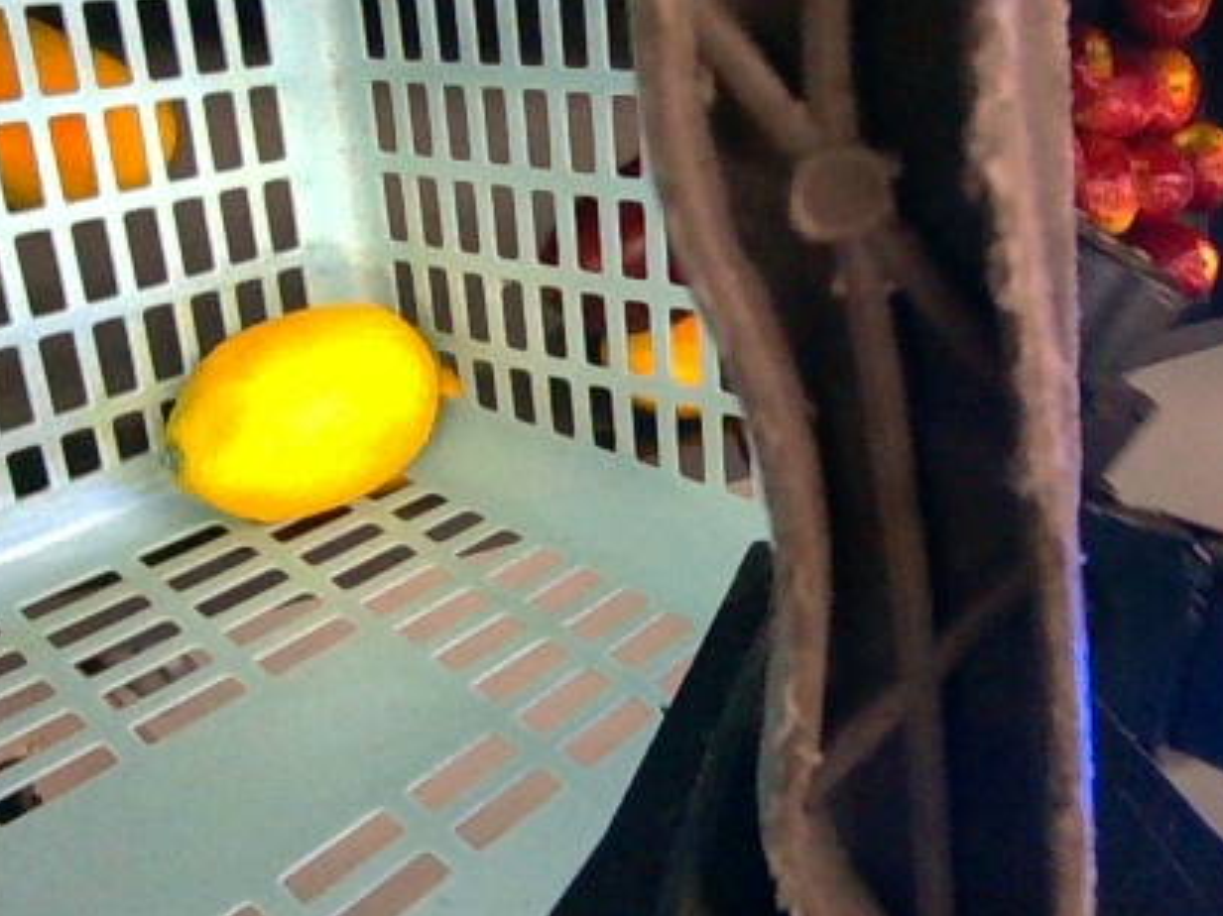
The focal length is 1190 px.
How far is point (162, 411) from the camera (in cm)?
32.8
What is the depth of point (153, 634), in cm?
29.2
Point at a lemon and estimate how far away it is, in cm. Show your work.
Location: (302, 408)
Edge pixels: (174, 463), (438, 362)
Size in pixels = sqrt((438 - 174)^2 + (463 - 362)^2) = 283 px
Real size ≈ 7.5 cm
Distance from the camera = focal length * real size / size in pixels = 1190 * 7.5 / 283 = 31.5 cm
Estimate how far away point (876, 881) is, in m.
0.070
